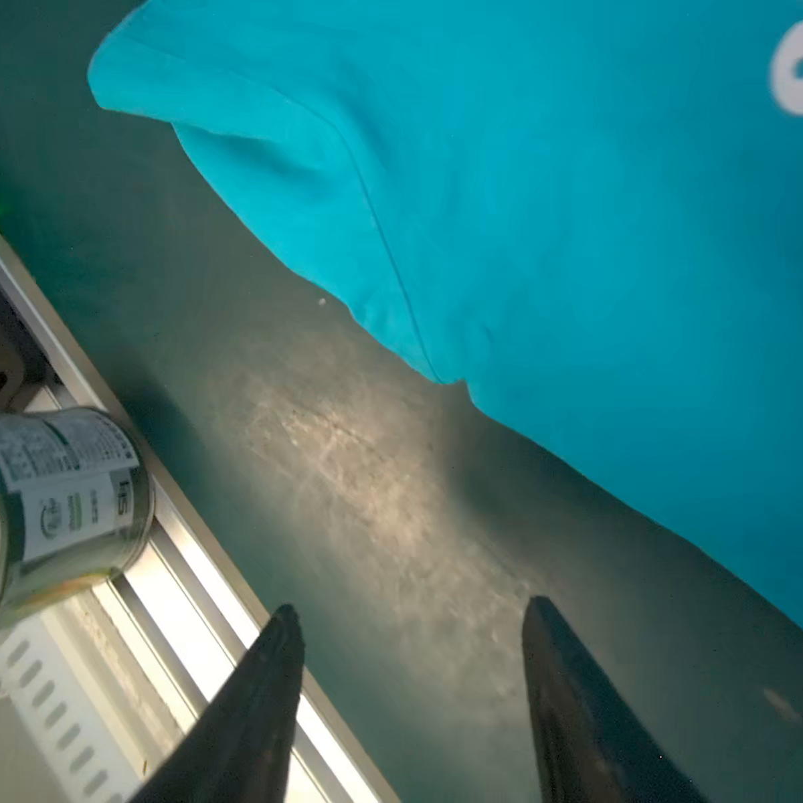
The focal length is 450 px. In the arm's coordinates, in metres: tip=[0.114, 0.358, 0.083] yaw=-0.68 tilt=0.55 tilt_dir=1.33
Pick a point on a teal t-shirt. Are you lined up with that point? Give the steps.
Teal t-shirt: pixel (688, 219)
Where the gripper would land: (446, 531)
Error right in the picture ~ 0.079 m
Error up in the picture ~ 0.098 m
Picture right, in the arm's axes = (cos(yaw), sin(yaw)) = (cos(-0.68), sin(-0.68)) = (0.778, -0.629)
Picture up, in the arm's axes = (-sin(yaw), cos(yaw)) = (0.629, 0.778)
Move = error right * picture right + error up * picture up = 0.079 * (0.778, -0.629) + 0.098 * (0.629, 0.778) = (0.123, 0.027) m
New position = tip + move = (0.114, 0.358) + (0.123, 0.027) = (0.237, 0.385) m
Distance to move = sqrt(0.123**2 + 0.027**2) = 0.126 m
Lined up (within 0.02 m)? 0.126 >= 0.02, so no
